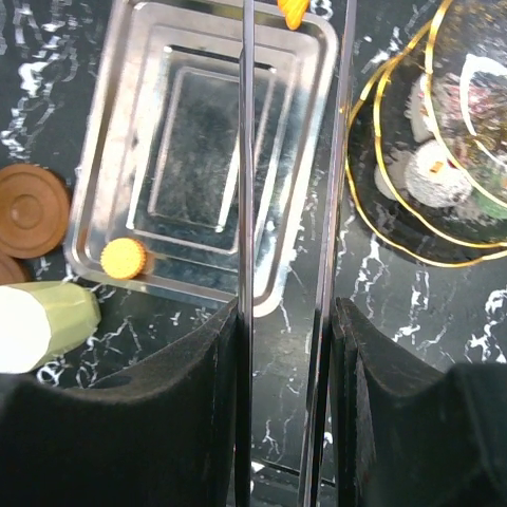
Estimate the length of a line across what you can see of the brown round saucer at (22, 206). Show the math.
Real size ≈ 10.9 cm
Opposite edges: (23, 164), (23, 258)
Size in the image = 258 - 164 = 94 px
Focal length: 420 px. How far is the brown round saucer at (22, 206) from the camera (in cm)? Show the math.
Distance = focal length · real size / size in the image = 420 · 10.9 / 94 = 48.7 cm
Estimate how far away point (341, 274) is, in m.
0.480
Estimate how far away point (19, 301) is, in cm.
37.6
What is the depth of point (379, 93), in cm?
33.3
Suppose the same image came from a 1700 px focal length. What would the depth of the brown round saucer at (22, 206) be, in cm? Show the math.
Distance = focal length · real size / size in the image = 1700 · 10.9 / 94 = 197.1 cm
